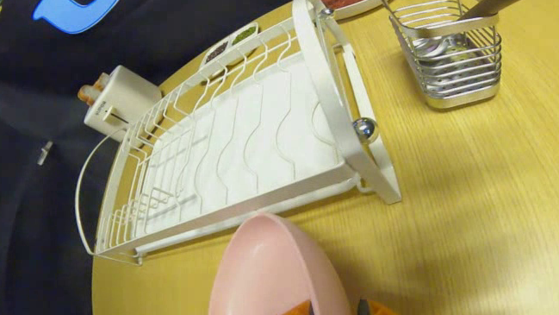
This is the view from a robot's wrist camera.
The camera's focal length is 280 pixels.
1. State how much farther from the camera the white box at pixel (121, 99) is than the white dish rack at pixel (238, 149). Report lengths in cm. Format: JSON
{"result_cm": 17.0}
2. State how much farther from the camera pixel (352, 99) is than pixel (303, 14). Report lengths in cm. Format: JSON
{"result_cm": 10.6}
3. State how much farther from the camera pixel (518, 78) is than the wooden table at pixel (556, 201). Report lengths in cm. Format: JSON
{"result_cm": 6.0}
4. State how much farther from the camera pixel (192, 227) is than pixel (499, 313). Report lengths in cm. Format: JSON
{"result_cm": 13.7}
